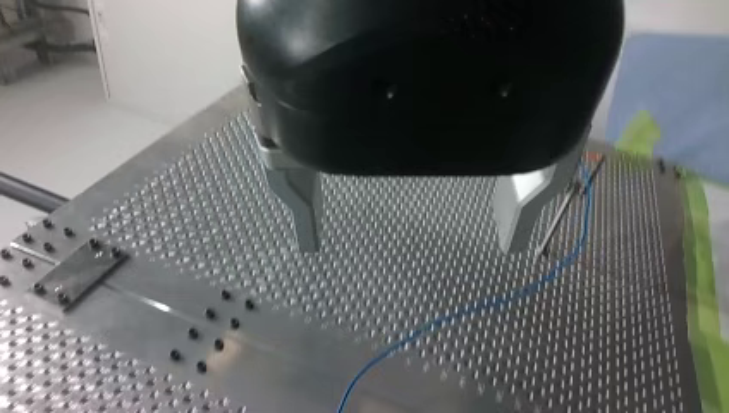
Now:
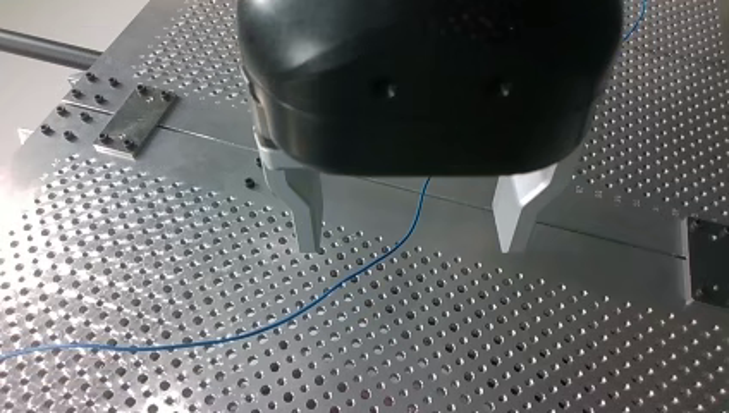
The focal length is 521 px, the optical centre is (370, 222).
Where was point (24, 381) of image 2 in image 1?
out of view
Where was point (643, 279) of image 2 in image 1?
out of view
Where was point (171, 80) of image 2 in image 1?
[126, 237]
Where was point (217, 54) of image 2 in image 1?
[180, 217]
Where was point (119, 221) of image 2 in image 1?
[24, 381]
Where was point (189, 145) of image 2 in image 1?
[125, 306]
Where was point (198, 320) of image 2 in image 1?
out of view
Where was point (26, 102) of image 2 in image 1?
out of view
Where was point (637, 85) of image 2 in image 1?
[580, 300]
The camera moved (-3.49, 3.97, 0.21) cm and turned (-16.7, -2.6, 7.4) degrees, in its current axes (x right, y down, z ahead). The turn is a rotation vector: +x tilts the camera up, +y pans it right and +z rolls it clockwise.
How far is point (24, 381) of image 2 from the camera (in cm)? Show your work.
In image 1: out of view, so can't triangulate
Depth ≈ 43.1 cm
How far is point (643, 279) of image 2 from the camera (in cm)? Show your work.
In image 1: out of view, so can't triangulate
Depth ≈ 50.4 cm
